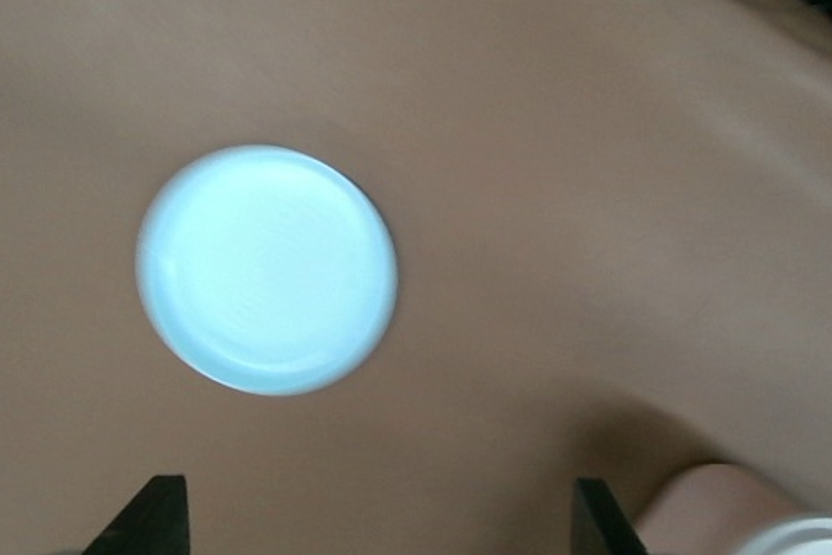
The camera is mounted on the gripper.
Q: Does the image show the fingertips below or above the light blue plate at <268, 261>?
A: below
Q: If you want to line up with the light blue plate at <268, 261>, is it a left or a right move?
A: left
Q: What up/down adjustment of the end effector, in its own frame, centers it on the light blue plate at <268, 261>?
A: 1.5 inches up
